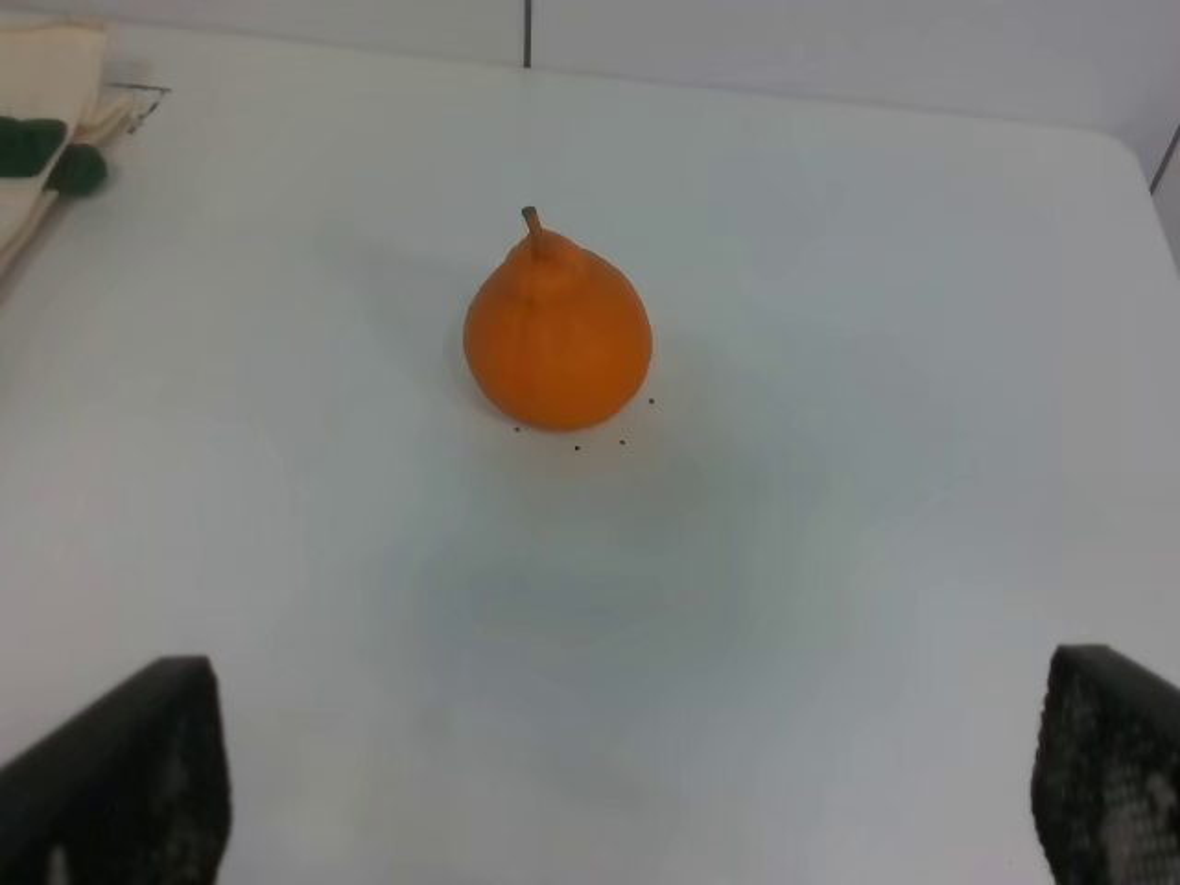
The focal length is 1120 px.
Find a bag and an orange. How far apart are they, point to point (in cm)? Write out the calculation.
Bag: at (47, 83), depth: about 61.8 cm
Orange: at (555, 342), depth: about 45.6 cm
Gap in the image plane: about 32.2 cm
Depth gap = 61.8 - 45.6 = 16.2 cm
Straight-line distance = sqrt(gap in the image plane^2 + depth gap^2) = sqrt(32.2^2 + 16.2^2) = 36.0 cm
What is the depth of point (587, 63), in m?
0.69
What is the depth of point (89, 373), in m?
0.51
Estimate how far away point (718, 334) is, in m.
0.55
